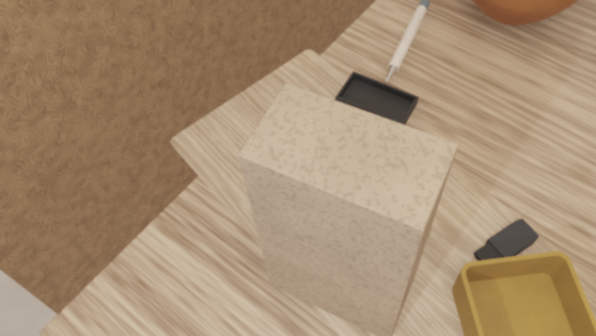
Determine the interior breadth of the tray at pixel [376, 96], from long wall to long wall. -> about 3.8 centimeters
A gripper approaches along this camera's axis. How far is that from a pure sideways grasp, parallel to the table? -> about 58 deg
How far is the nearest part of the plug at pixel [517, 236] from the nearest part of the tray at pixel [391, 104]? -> about 14.5 centimeters
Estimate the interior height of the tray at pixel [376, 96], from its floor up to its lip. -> about 0.9 centimeters
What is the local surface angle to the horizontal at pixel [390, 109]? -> about 0 deg
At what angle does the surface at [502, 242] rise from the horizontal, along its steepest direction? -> about 0 deg
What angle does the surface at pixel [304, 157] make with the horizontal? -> about 0 deg
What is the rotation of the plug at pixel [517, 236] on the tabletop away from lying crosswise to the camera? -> about 31 deg
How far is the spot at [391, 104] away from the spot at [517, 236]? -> about 19.2 centimeters
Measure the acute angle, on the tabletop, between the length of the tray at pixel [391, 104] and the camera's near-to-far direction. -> about 55 deg
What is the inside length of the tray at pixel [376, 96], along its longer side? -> about 7.5 centimeters
